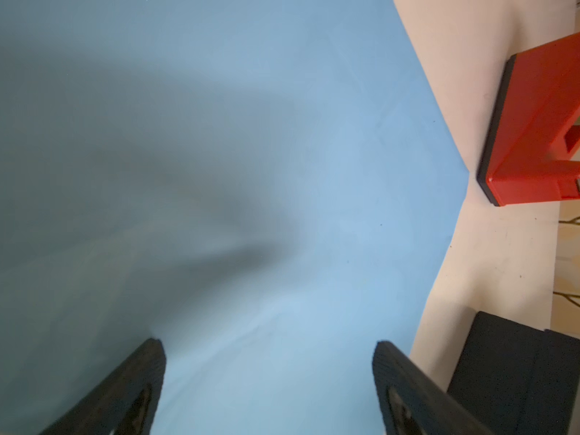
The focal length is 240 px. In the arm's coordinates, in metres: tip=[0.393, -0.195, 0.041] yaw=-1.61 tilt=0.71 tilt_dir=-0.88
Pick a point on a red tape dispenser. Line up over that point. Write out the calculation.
Red tape dispenser: pixel (543, 120)
Going straight down, the gripper lands at: (236, 327)
Offset right in the picture ≈ 0.288 m
Offset up in the picture ≈ 0.132 m
Picture right, in the arm's axes = (cos(yaw), sin(yaw)) = (cos(-1.61), sin(-1.61)) = (-0.039, -0.999)
Picture up, in the arm's axes = (-sin(yaw), cos(yaw)) = (0.999, -0.039)
Move = offset right * picture right + offset up * picture up = 0.288 * (-0.039, -0.999) + 0.132 * (0.999, -0.039) = (0.121, -0.293) m
Goal = tip + move = (0.393, -0.195) + (0.121, -0.293) = (0.514, -0.488) m
Distance to move = sqrt(0.121^2 + (-0.293)^2) = 0.317 m
Lined up before moving (within 0.02 m)? 0.317 >= 0.02, so no
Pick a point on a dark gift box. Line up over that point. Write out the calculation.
Dark gift box: pixel (517, 380)
Going straight down, the gripper lands at: (236, 327)
Offset right in the picture ≈ 0.266 m
Offset up in the picture ≈ -0.095 m
Picture right, in the arm's axes = (cos(yaw), sin(yaw)) = (cos(-1.61), sin(-1.61)) = (-0.039, -0.999)
Picture up, in the arm's axes = (-sin(yaw), cos(yaw)) = (0.999, -0.039)
Move = offset right * picture right + offset up * picture up = 0.266 * (-0.039, -0.999) + (-0.095) * (0.999, -0.039) = (-0.105, -0.262) m
Goal = tip + move = (0.393, -0.195) + (-0.105, -0.262) = (0.288, -0.457) m
Distance to move = sqrt((-0.105)^2 + (-0.262)^2) = 0.282 m
Lined up before moving (within 0.02 m)? 0.282 >= 0.02, so no
